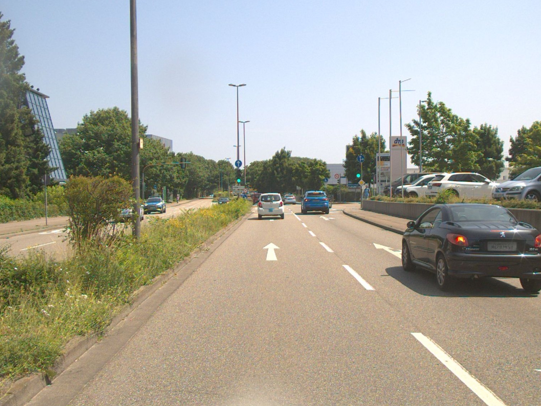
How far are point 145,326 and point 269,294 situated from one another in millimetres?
2650

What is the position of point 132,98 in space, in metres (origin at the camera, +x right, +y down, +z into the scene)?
(-2.83, -2.05, 11.89)

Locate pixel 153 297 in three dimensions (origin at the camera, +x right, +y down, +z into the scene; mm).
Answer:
(-1748, 1338, 8705)

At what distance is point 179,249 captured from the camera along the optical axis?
11978 millimetres

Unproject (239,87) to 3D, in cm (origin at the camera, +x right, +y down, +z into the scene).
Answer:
(-261, -928, 4862)

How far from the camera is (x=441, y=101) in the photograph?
52806mm

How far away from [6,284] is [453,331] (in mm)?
5057

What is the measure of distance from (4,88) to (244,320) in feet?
161

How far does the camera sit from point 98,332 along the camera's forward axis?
511 cm

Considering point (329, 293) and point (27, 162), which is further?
point (27, 162)

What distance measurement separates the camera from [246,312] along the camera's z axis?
7652 millimetres

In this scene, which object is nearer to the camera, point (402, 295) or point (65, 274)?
point (65, 274)

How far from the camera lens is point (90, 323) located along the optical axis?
593 cm

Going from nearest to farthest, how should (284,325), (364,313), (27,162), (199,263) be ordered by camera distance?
(284,325), (364,313), (199,263), (27,162)

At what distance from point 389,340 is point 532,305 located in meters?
3.08

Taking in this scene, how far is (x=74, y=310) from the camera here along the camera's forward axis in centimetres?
521

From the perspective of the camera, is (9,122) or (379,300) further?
(9,122)

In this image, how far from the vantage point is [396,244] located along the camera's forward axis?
17.8 metres

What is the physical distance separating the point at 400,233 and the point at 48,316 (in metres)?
19.2

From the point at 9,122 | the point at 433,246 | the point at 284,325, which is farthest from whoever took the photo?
the point at 9,122

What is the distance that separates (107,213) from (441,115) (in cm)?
4512

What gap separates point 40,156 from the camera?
5574 centimetres

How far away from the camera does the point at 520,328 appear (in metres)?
6.79
